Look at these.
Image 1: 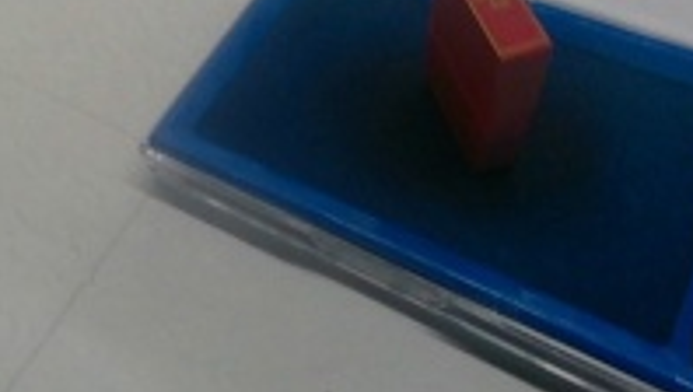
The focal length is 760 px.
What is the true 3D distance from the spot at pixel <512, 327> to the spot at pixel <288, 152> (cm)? 6
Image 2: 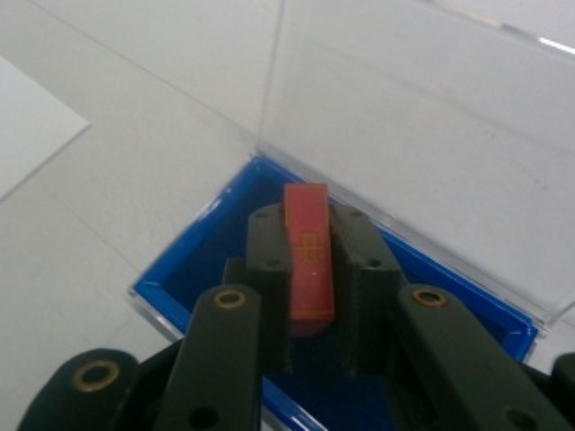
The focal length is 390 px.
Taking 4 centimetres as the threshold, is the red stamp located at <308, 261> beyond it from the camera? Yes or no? Yes
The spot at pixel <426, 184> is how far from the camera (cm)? 19
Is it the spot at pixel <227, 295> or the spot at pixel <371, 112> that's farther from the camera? spot at pixel <371, 112>
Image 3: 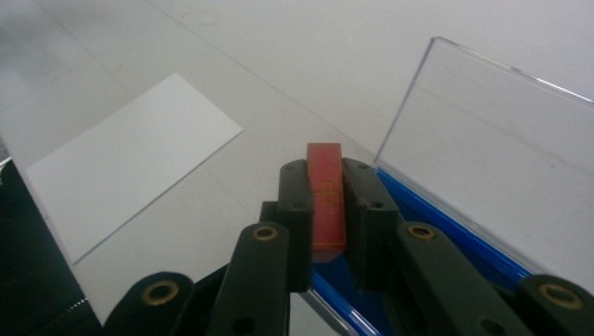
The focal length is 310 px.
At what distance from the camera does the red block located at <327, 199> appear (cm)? 9
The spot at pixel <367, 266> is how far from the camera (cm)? 8
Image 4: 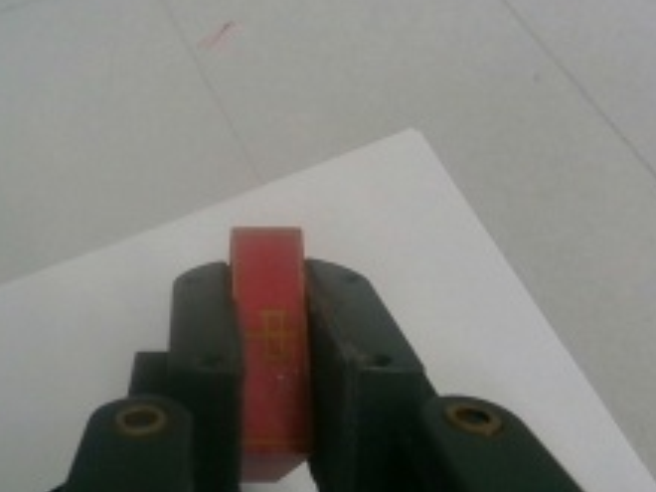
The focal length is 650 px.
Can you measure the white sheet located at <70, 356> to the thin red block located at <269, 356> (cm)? 7
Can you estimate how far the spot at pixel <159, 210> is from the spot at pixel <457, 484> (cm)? 12
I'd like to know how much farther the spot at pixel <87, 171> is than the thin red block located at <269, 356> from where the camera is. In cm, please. 8
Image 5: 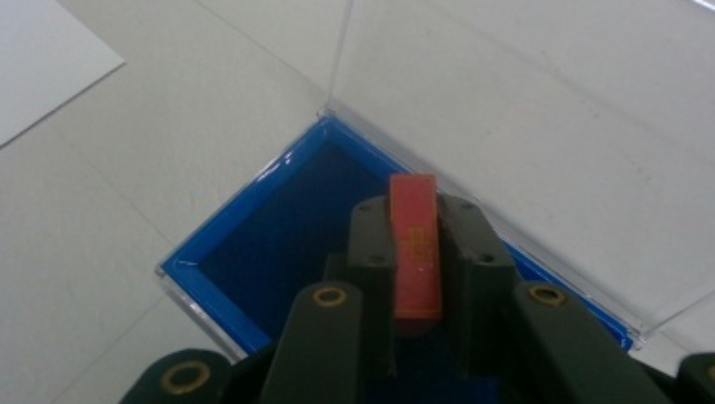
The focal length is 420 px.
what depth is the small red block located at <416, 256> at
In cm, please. 9
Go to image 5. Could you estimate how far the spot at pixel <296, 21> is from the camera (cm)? 21
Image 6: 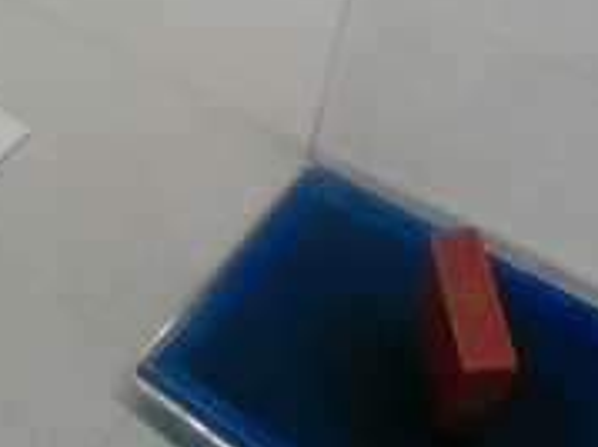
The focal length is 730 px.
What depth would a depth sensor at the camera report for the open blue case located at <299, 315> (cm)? 20
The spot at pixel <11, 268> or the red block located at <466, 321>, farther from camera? spot at pixel <11, 268>
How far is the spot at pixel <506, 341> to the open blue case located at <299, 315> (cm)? 6
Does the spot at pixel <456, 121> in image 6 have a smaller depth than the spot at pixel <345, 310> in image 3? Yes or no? No
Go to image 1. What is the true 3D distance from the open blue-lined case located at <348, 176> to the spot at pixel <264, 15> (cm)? 6
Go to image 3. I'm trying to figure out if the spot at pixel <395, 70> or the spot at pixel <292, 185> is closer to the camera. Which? spot at pixel <292, 185>
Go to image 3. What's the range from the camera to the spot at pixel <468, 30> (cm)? 28
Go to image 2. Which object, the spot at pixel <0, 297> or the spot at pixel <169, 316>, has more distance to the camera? spot at pixel <0, 297>
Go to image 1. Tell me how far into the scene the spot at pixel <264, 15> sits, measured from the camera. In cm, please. 21
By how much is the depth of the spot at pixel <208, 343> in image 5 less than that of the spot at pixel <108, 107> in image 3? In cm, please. 13
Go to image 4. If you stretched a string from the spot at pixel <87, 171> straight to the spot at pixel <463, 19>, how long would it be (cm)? 12
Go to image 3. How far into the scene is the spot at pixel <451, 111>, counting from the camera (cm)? 23
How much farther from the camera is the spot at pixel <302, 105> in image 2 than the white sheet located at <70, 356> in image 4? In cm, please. 7
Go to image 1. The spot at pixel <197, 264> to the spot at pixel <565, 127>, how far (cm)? 9
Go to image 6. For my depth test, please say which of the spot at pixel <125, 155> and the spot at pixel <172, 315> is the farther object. spot at pixel <125, 155>
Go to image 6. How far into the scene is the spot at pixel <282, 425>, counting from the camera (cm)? 18
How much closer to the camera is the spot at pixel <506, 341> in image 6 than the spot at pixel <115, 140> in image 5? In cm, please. 3
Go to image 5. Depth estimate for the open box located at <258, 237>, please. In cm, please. 14
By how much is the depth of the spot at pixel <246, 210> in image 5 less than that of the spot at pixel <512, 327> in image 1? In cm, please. 2
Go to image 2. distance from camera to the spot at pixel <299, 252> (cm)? 9
